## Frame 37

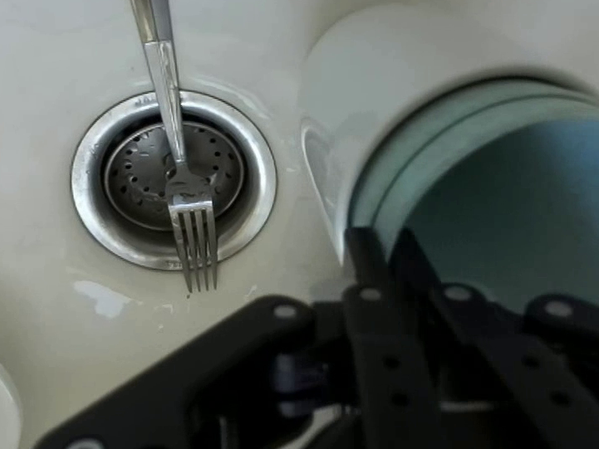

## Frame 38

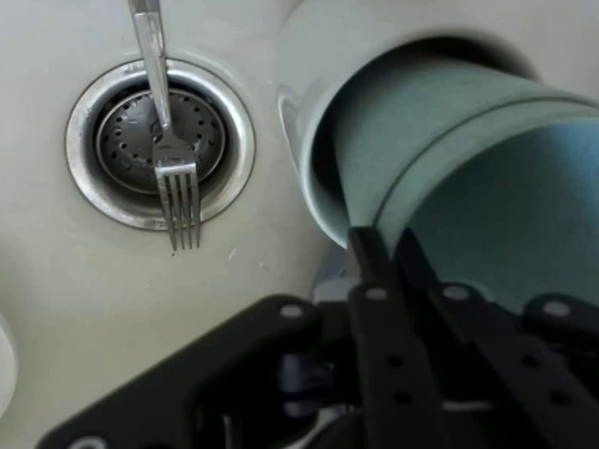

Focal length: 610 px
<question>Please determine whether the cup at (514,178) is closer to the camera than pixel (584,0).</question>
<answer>yes</answer>
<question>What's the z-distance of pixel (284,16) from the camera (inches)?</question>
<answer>13.0in</answer>
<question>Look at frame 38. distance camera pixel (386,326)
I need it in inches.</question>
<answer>4.4in</answer>
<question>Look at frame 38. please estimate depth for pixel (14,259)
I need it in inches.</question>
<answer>14.7in</answer>
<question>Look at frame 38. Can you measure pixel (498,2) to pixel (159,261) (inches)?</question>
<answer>10.2in</answer>
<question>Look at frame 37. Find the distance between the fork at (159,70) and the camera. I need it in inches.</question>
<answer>11.6in</answer>
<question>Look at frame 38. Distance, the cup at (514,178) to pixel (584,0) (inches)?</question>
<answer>7.2in</answer>
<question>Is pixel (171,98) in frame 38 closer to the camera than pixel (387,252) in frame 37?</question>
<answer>no</answer>
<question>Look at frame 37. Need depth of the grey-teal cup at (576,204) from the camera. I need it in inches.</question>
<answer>8.4in</answer>
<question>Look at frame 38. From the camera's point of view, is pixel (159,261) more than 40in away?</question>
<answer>no</answer>
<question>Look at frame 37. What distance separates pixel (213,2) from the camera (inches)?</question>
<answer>11.1in</answer>
